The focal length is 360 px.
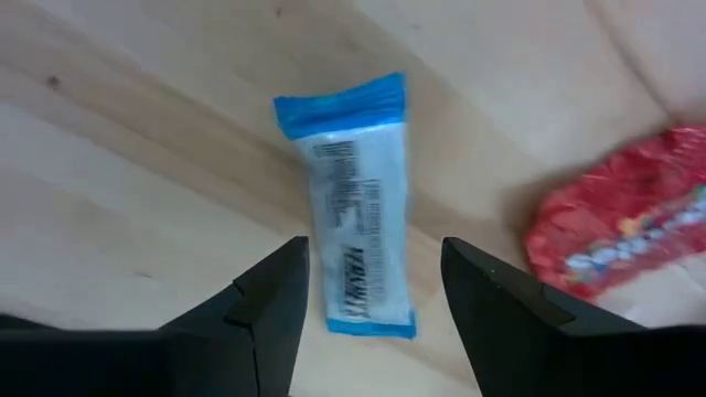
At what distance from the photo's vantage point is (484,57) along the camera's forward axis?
10.2 centimetres

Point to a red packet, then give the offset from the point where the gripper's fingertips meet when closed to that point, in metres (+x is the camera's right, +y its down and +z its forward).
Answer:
(623, 231), offset (0.089, -0.006, 0.020)

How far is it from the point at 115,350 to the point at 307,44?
0.081 meters

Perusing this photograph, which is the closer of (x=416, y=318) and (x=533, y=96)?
(x=533, y=96)

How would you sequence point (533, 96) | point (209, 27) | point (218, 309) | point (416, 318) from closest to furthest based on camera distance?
point (218, 309) < point (209, 27) < point (533, 96) < point (416, 318)

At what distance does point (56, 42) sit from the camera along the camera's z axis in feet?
0.279

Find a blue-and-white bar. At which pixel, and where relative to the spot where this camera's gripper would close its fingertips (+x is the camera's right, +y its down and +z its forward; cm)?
(359,204), offset (-0.8, -1.6, -0.7)

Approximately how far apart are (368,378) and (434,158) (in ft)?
0.340

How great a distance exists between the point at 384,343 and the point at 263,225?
0.074 meters

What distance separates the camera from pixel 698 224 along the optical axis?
13.4 cm

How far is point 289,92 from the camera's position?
0.098 m

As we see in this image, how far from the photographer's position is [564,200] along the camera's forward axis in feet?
0.409

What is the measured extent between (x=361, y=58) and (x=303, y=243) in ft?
0.174

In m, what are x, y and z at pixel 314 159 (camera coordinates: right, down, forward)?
(-0.010, -0.010, 0.099)

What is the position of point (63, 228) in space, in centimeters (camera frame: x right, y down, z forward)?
(-8.6, 1.0, 10.6)

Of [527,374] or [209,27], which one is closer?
[527,374]

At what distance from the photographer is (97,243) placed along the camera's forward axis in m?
0.110

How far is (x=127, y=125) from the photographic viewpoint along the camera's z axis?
0.096 metres

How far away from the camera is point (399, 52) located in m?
0.098
